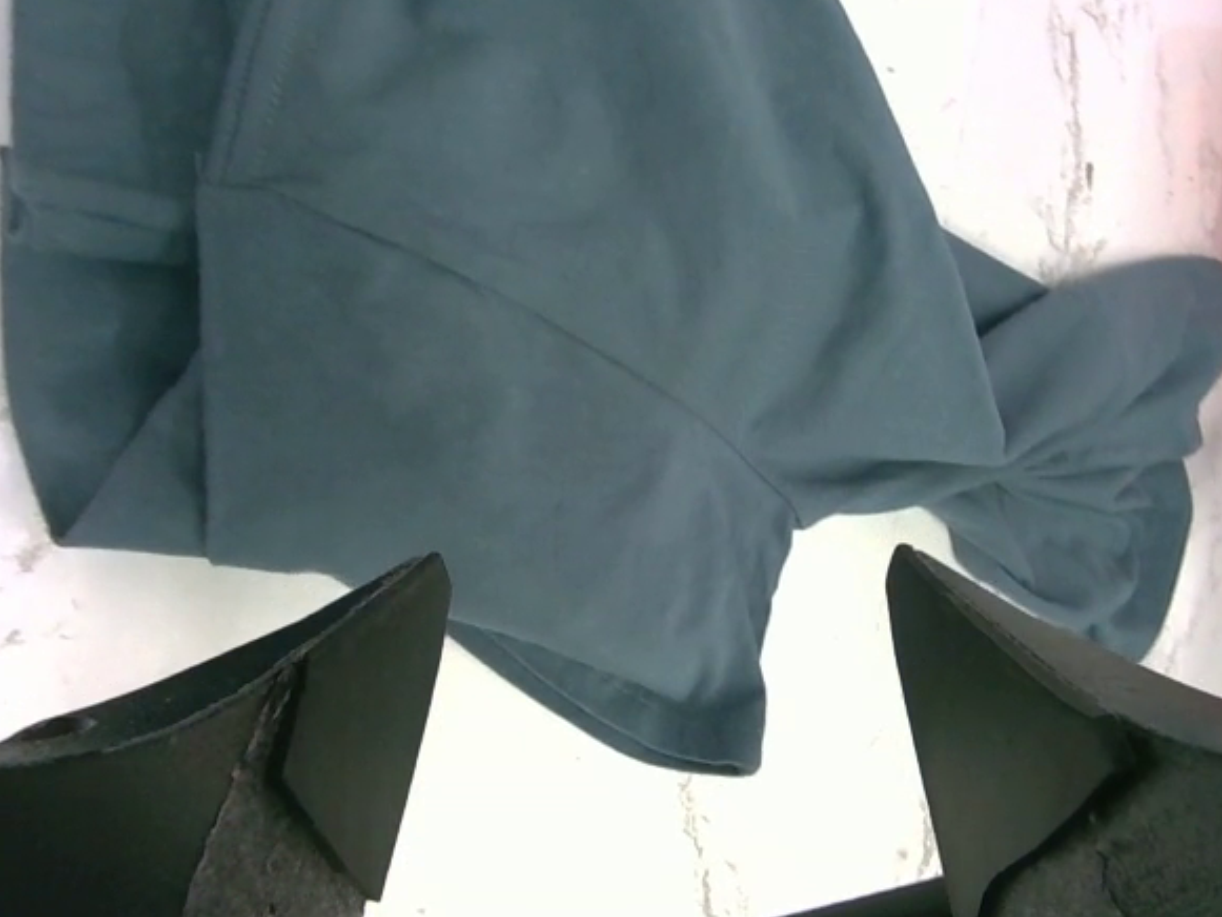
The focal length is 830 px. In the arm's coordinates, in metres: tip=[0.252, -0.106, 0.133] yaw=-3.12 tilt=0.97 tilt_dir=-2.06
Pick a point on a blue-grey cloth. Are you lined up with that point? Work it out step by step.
Blue-grey cloth: pixel (545, 272)
Going straight down, the gripper lands at: (462, 513)
Error right in the image ≈ 0.023 m
Error up in the image ≈ 0.067 m
Image right, in the arm's axes = (cos(yaw), sin(yaw)) = (cos(-3.12), sin(-3.12)) = (-1.000, -0.022)
Image up, in the arm's axes = (-sin(yaw), cos(yaw)) = (0.022, -1.000)
Move = error right × image right + error up × image up = 0.023 × (-1.000, -0.022) + 0.067 × (0.022, -1.000) = (-0.022, -0.068) m
Target = tip + move = (0.252, -0.106) + (-0.022, -0.068) = (0.230, -0.174) m
Distance to move = √((-0.022)² + (-0.068)²) = 0.071 m
Lined up (within 0.02 m)? 0.071 ≥ 0.02, so no
